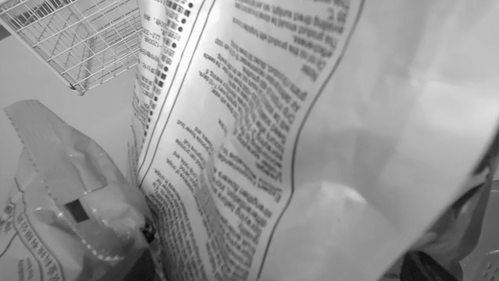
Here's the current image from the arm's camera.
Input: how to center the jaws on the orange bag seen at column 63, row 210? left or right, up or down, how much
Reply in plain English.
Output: Needs 81 mm to the left and 15 mm up to point at the orange bag seen at column 63, row 210.
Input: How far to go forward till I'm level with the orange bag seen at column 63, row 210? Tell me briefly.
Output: Roughly 9 mm.
